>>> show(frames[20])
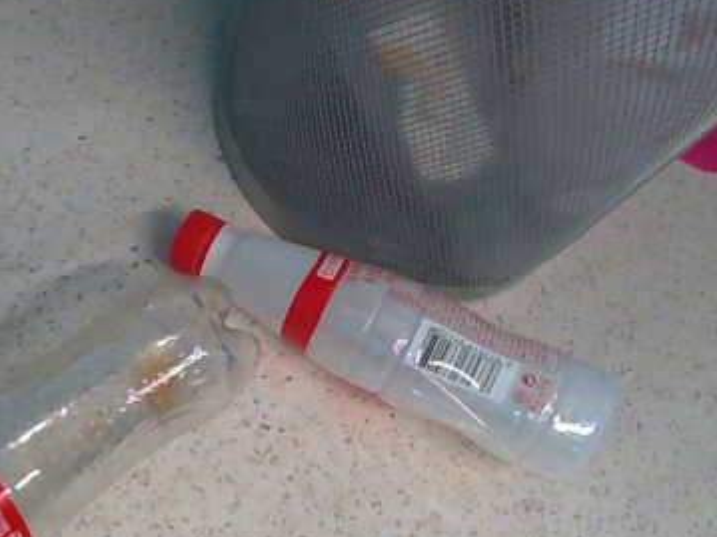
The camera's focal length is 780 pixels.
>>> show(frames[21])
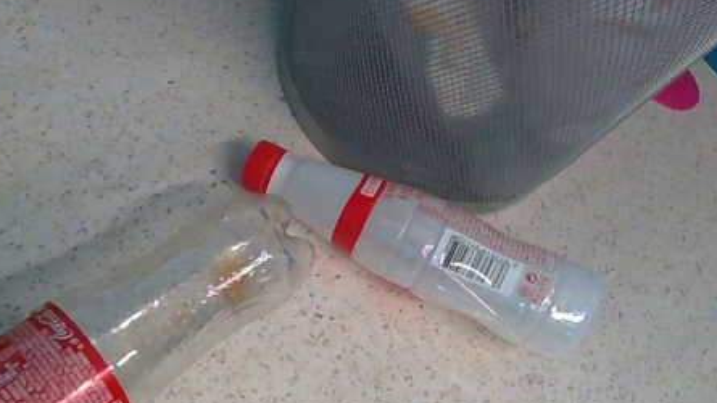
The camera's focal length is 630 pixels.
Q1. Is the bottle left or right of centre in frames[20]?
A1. right

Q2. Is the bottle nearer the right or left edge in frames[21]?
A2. right

